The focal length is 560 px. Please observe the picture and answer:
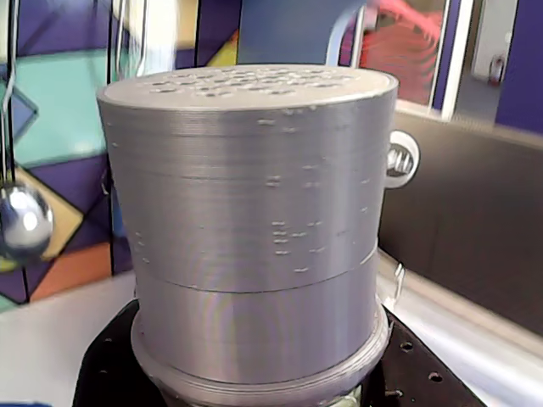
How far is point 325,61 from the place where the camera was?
1.208 feet

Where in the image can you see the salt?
[249,195]
